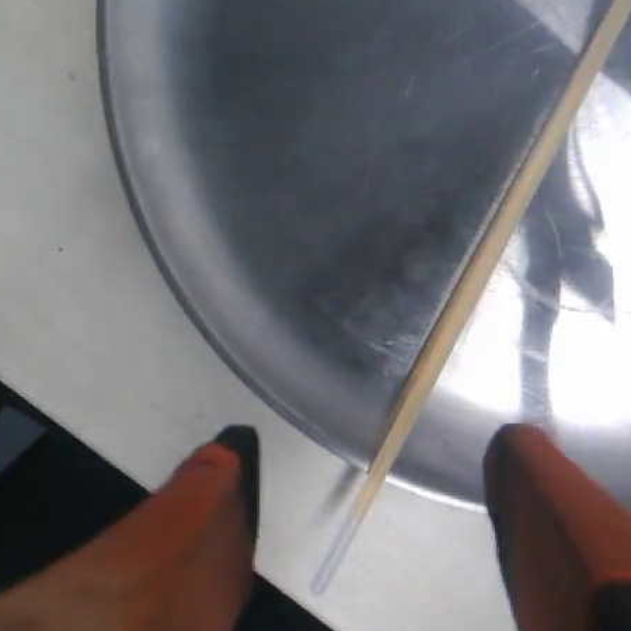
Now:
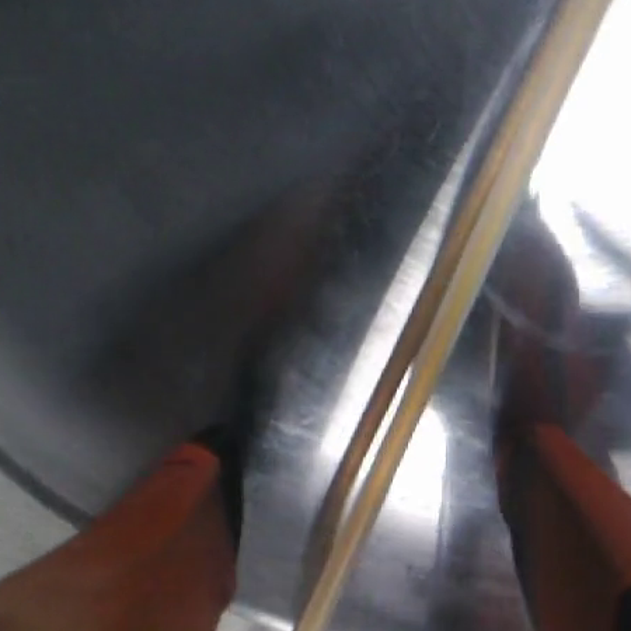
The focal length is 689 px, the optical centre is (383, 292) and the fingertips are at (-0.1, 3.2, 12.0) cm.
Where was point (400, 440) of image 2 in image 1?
[441, 353]
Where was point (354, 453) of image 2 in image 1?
[418, 364]
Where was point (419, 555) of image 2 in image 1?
[451, 436]
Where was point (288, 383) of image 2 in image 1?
[380, 317]
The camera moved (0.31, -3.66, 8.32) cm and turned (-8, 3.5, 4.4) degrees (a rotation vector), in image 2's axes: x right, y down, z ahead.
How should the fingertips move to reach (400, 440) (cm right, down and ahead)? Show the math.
Same point in image 1: (441, 353)
Lens distortion: small
With the camera's turn undone = (441, 353) rotated by (8, -3.5, -4.4) degrees = (399, 254)
Disparity in y = 254 − 440 = -186 px
Pixels from centre = 254 − 292 = -38 px
Depth = (focal length × move down − pixels from centre × move ahead) / disparity = (689 × (-3.66) − (-38) × 8.32) / (-186) = (-2521.74 − (-316.16)) / (-186) = -2205.58 / (-186) = 11.9 cm
Right of the camera = (x − centre x) × depth / focal length = (400 − 383) × 11.9 / 689 = 0.3 cm
Down from the camera = (y − centre y) × depth / focal length = (440 − 292) × 11.9 / 689 = 2.6 cm
From the fingertips = (right, down, depth) − fingertips = (0.3, 2.6, 11.9) − (-0.1, 3.2, 12.0) = (0.4, -0.6, -0.1) cm
Would the fingertips close on that exact spot? yes
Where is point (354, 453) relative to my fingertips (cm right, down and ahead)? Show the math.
Same point in image 1: (418, 364)
Lens distortion: small
With the camera's turn undone = (418, 364) rotated by (8, -3.5, -4.4) degrees = (377, 266)
Disparity in y = 266 − 453 = -187 px
Pixels from centre = 266 − 292 = -26 px
Depth = (focal length × move down − pixels from centre × move ahead) / disparity = (689 × (-3.66) − (-26) × 8.32) / (-187) = (-2521.74 − (-216.32)) / (-187) = -2305.42 / (-187) = 12.3 cm
Right of the camera = (x − centre x) × depth / focal length = (354 − 383) × 12.3 / 689 = -0.5 cm
Down from the camera = (y − centre y) × depth / focal length = (453 − 292) × 12.3 / 689 = 2.9 cm
From the fingertips = (right, down, depth) − fingertips = (-0.5, 2.9, 12.3) − (-0.1, 3.2, 12.0) = (-0.4, -0.3, 0.3) cm
Would the fingertips close on that exact spot? yes
